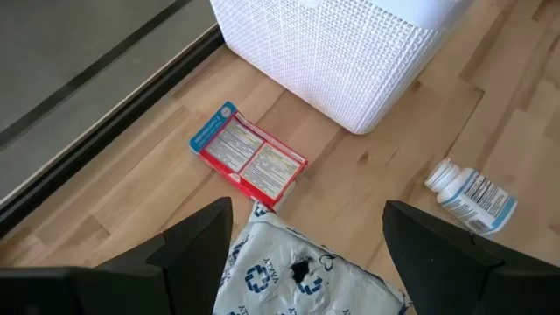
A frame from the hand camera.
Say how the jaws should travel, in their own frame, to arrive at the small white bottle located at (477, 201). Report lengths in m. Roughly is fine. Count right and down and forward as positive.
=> (0.20, 0.09, 0.18)
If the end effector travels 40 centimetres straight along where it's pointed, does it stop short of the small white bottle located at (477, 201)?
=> no
